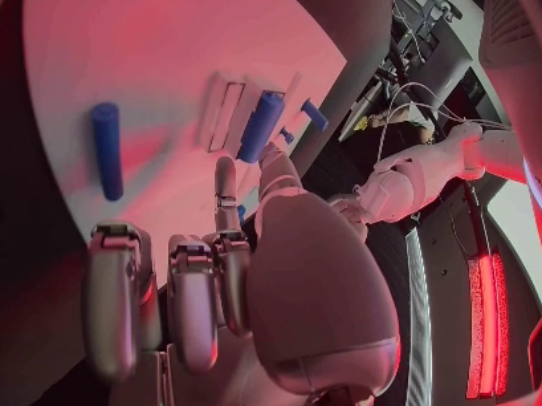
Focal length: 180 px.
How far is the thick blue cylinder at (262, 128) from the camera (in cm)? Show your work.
Physical size ≈ 2.2 cm
Edge pixels: (248, 121), (270, 132)
Size in the image = √((270 - 248)² + (132 - 121)²) = 25 px
Distance = focal length · physical size / size in the image = 180 · 2.2 / 25 = 15.8 cm
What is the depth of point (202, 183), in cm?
19.4
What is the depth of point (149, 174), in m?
0.122
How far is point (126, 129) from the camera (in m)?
0.084
